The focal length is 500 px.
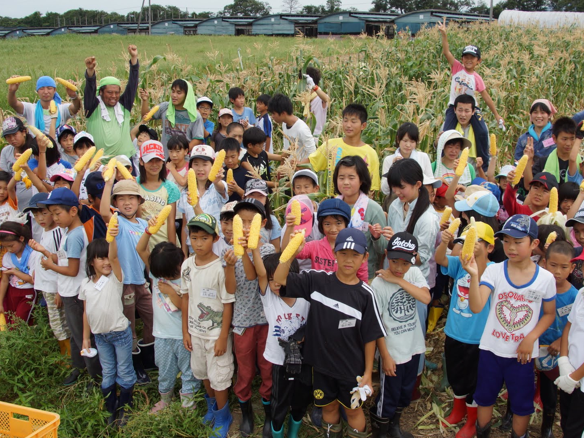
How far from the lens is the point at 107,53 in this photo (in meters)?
19.2

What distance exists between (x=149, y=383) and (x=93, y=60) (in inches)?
139

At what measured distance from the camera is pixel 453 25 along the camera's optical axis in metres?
15.5

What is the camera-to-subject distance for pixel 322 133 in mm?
7003

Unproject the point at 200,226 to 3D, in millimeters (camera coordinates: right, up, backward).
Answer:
(-660, -54, -3682)

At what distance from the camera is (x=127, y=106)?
6.24 meters

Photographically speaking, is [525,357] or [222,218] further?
[222,218]

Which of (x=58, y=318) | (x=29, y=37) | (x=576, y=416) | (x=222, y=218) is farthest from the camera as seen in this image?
(x=29, y=37)

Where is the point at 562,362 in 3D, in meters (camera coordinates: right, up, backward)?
(1.77, -0.94, -3.19)

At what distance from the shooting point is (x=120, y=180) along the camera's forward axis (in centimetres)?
454

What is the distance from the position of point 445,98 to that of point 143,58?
6625mm

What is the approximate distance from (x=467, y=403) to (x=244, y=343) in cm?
180

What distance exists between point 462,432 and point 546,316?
120cm

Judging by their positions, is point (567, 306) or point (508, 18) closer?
point (567, 306)

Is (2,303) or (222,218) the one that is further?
(2,303)

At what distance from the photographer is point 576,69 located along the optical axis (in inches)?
416

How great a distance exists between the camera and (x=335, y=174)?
13.4 ft

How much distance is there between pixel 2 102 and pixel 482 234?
11.4 meters

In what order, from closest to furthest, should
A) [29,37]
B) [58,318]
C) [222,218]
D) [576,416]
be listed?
[576,416]
[222,218]
[58,318]
[29,37]

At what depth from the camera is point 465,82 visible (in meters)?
6.26

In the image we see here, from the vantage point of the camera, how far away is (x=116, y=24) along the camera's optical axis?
125 feet

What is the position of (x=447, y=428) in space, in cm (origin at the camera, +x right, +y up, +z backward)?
(124, -166, -394)

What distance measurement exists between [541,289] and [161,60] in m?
12.4
